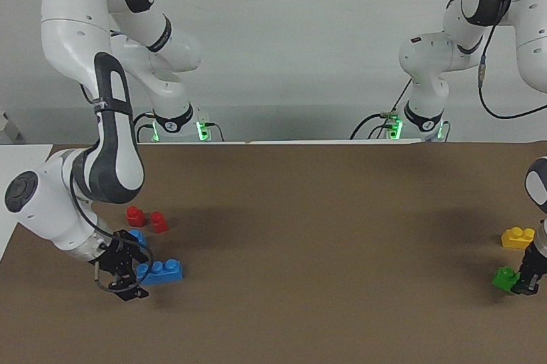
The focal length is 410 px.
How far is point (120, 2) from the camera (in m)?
0.795
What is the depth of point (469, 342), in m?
0.893
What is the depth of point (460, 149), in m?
1.237
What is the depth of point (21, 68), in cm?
168.5
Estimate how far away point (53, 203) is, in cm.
66.1
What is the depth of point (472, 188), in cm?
114.6
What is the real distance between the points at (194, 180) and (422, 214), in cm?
63.8
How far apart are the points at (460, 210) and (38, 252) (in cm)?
108.1
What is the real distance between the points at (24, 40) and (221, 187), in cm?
114.6
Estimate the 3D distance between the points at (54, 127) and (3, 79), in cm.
27.9
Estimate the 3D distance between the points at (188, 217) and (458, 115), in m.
1.496
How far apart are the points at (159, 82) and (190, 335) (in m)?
0.736
